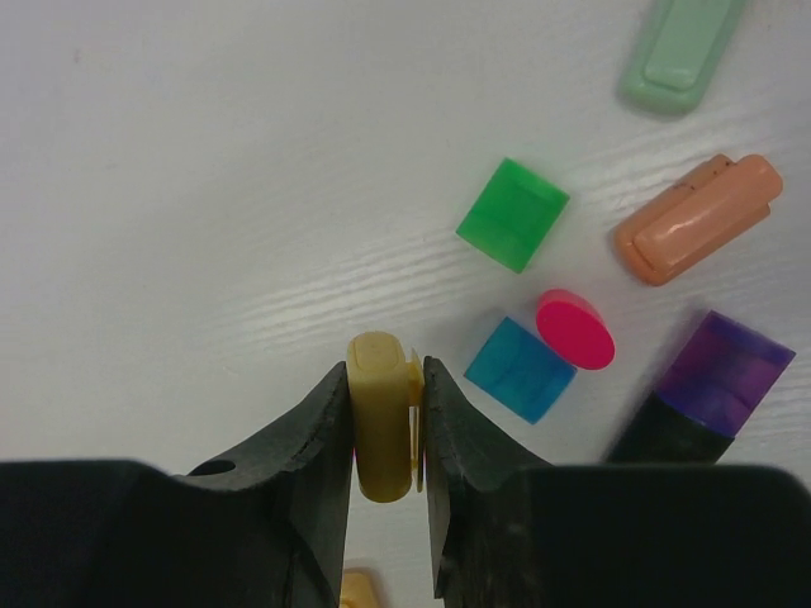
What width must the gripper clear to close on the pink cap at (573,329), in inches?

In reality, the pink cap at (573,329) is 0.7 in wide.

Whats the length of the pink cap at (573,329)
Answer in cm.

The longest side of the pink cap at (573,329) is approximately 2.8 cm.

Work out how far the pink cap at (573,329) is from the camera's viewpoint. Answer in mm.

The camera sees the pink cap at (573,329) at a depth of 149 mm.

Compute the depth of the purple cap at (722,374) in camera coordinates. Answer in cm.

The estimated depth of the purple cap at (722,374) from the camera is 15.0 cm.

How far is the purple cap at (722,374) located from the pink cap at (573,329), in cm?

A string stretched from the purple cap at (722,374) to the pink cap at (573,329) would measure 4.8 cm.

